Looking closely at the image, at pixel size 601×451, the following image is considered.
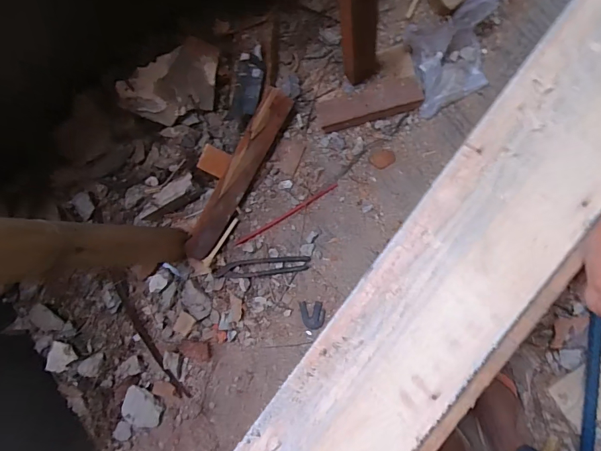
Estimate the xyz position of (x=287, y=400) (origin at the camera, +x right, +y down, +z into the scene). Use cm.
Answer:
(-1.5, 19.8, 44.1)

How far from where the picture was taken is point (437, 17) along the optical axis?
0.811 m

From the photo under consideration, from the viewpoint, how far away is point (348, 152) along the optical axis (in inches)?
33.34

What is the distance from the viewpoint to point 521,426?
77.4cm

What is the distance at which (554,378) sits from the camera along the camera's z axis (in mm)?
771

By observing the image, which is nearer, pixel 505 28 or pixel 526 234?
pixel 526 234

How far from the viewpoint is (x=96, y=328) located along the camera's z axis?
2.977ft

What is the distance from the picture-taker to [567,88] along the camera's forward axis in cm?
40.5

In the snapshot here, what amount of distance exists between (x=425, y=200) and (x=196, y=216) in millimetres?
608

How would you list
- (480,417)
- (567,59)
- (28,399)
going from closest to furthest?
(567,59), (480,417), (28,399)

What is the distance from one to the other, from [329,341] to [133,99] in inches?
27.54

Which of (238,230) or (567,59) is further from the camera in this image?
(238,230)

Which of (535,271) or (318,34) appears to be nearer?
(535,271)

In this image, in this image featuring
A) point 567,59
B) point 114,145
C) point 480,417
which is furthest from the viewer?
point 114,145

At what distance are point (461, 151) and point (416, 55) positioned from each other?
18.58 inches

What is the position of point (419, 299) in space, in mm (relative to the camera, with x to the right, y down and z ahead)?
(130, 81, 425)

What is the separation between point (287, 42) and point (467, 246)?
2.129 feet

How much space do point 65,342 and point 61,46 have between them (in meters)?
0.644

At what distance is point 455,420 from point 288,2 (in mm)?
847

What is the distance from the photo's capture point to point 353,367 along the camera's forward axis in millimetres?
430

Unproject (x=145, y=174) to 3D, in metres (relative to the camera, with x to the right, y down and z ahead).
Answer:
(-0.357, -0.118, 0.904)

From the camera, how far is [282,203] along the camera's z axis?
87.2 centimetres

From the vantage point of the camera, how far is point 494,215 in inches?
16.39
